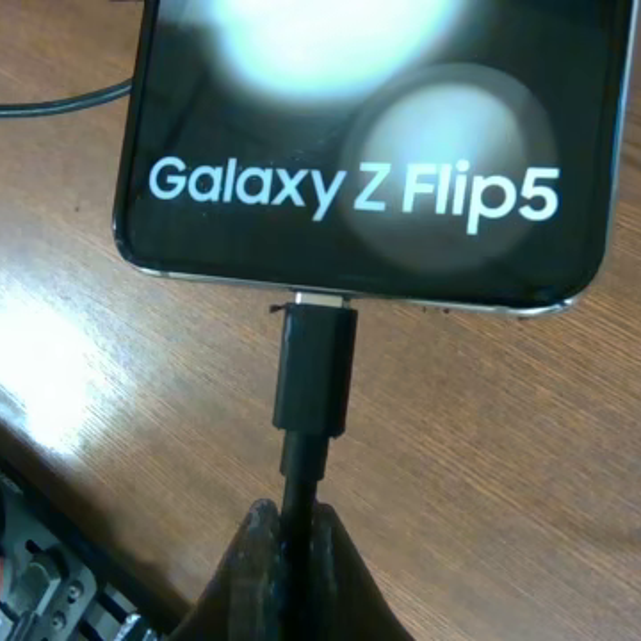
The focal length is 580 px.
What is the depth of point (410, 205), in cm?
8.1
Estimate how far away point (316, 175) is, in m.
0.09
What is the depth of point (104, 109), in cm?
39.9
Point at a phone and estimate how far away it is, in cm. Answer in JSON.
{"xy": [371, 157], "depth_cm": 8.2}
